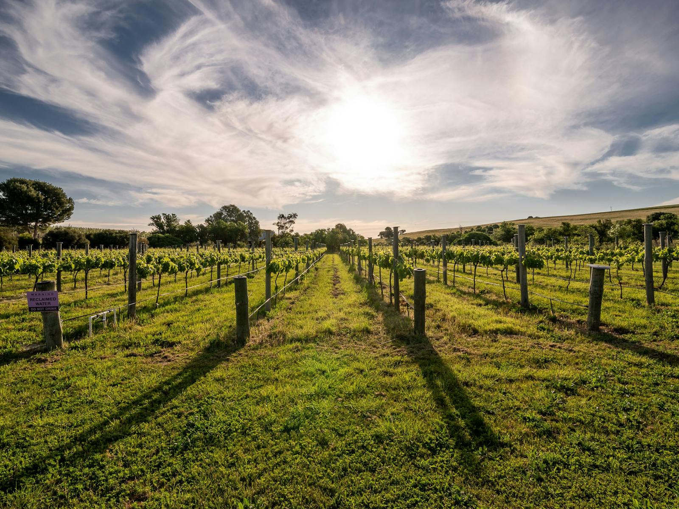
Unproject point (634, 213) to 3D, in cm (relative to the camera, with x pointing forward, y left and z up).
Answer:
(7738, -8486, 1191)

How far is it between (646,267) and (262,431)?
1177 cm

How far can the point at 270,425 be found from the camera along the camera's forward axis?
3.61 metres

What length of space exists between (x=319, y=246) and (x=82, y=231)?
43.5 m

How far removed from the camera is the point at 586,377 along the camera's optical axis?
452 cm

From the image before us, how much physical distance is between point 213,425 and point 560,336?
24.4 feet

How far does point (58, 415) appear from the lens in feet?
12.4

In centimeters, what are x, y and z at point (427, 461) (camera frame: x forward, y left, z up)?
(299, -97, -230)

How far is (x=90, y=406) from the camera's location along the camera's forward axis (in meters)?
3.99

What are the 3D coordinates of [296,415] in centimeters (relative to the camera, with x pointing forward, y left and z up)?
(377, 60, -226)

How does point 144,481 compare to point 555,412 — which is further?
point 555,412

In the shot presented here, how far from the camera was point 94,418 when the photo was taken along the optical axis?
12.2 ft

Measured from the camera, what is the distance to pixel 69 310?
920 cm

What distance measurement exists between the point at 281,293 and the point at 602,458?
10.5 m

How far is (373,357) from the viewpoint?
5.62m

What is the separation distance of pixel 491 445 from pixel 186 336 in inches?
259

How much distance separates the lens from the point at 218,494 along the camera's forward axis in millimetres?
2658

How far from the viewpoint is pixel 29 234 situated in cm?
4150

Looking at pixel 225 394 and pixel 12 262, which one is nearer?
pixel 225 394

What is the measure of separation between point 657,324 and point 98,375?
12.4m

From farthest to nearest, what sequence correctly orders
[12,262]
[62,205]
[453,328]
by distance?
[62,205]
[12,262]
[453,328]

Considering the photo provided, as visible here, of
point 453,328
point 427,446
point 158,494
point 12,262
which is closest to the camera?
point 158,494
